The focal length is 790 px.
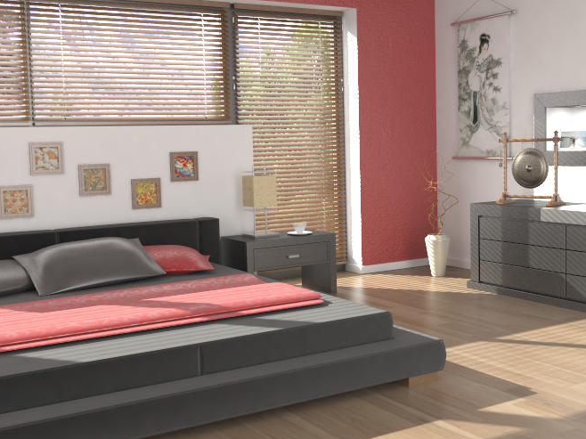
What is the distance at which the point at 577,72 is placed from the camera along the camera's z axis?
17.5 ft

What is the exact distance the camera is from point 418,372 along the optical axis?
3399 millimetres

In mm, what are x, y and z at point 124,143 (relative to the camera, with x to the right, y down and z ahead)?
(-1102, -495, 5189)

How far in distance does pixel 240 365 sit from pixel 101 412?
62 centimetres

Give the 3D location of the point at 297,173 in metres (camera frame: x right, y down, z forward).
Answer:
(0.03, -0.37, 6.26)

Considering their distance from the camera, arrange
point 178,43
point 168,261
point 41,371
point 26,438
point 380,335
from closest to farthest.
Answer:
1. point 26,438
2. point 41,371
3. point 380,335
4. point 168,261
5. point 178,43

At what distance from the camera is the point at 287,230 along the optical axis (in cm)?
618

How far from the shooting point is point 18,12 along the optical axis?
200 inches

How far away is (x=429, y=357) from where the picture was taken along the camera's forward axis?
342 centimetres

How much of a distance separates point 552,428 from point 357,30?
4015 millimetres

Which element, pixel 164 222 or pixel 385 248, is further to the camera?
pixel 385 248

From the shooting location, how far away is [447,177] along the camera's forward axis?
6564 mm

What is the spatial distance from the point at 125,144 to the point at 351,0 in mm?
2179

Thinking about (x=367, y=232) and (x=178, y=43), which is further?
(x=367, y=232)

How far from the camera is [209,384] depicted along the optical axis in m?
2.93

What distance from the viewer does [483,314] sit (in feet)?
15.6

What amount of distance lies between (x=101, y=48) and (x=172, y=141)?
0.81 metres

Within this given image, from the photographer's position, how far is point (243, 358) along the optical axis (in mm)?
3133

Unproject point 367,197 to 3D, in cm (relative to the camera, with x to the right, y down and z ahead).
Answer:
(60, -18, 632)

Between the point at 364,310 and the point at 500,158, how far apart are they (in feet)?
7.89

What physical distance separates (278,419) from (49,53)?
10.5ft

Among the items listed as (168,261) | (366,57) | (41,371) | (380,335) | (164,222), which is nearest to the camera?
(41,371)

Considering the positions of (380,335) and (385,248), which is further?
(385,248)
